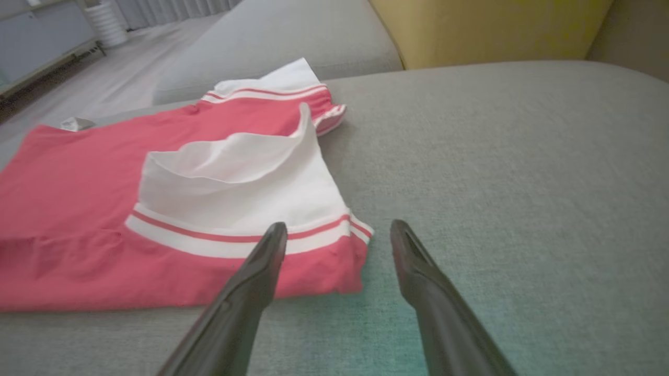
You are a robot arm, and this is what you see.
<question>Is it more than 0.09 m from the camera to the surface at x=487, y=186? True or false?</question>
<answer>true</answer>
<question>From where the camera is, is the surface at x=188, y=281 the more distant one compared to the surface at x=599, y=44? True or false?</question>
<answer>false</answer>
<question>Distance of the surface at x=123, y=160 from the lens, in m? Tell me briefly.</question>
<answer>About 0.254 m from the camera.</answer>
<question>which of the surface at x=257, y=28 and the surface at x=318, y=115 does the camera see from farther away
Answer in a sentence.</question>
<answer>I'd go with the surface at x=257, y=28.</answer>
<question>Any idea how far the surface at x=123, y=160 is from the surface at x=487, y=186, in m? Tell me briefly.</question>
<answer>Roughly 0.330 m.</answer>
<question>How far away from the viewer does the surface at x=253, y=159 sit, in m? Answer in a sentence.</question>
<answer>The camera is 0.167 m from the surface at x=253, y=159.</answer>
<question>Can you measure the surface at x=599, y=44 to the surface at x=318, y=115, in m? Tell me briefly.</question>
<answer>About 0.542 m.</answer>
